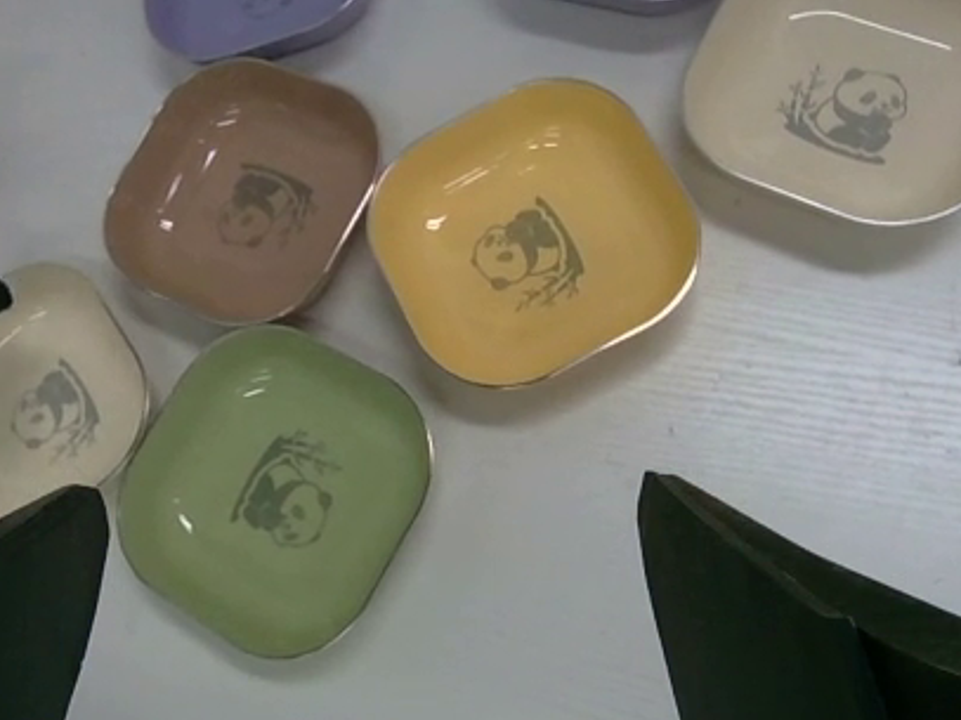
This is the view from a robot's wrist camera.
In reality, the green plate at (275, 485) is 13 cm wide.
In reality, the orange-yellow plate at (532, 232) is 14 cm wide.
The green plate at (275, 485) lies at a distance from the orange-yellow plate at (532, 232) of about 18 cm.
